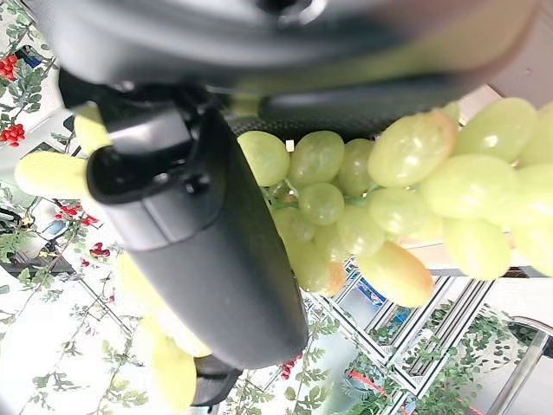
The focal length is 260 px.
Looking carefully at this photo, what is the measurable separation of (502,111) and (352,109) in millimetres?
70

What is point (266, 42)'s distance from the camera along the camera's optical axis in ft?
0.152

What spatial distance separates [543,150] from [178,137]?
11.6 centimetres

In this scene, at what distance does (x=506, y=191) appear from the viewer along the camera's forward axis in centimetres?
9.2

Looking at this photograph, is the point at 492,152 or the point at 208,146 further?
the point at 492,152

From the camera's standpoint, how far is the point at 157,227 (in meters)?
0.061

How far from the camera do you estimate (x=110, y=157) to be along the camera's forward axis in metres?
0.065

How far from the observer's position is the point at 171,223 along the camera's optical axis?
2.42 inches

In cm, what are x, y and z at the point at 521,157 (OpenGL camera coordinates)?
(9.1, 1.9, -9.8)

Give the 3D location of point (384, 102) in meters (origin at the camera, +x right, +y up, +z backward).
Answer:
(0.025, 0.025, -0.063)

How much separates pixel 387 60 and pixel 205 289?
7.0 cm

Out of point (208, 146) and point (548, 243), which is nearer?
point (208, 146)

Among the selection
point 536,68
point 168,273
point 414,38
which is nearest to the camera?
point 414,38

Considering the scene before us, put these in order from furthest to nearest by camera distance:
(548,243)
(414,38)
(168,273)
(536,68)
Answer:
(536,68) → (548,243) → (168,273) → (414,38)

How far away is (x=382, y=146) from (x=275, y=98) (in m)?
0.057

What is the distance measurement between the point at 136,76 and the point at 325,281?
10.2cm

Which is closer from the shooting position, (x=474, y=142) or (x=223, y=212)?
(x=223, y=212)

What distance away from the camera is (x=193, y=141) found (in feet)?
0.199

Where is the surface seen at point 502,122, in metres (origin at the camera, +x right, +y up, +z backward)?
(0.078, 0.029, -0.091)

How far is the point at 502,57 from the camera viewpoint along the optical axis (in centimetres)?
5.9

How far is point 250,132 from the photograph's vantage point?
11.0 centimetres

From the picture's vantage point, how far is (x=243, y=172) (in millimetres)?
72
